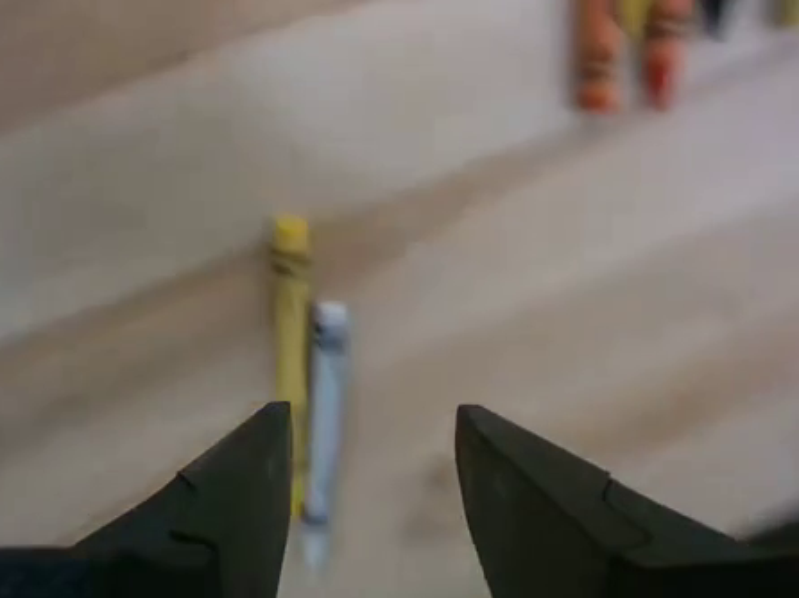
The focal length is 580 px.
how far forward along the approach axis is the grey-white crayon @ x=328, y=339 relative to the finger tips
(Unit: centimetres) 5.6 cm
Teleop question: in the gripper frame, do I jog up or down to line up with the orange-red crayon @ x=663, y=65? up
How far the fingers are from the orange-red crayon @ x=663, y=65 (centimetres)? 12.6 cm
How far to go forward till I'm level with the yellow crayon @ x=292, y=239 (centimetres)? 5.1 cm
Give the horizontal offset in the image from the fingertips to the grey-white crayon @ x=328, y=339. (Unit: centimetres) left: 0.9 cm
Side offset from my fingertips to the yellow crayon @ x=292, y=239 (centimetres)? left: 1.8 cm
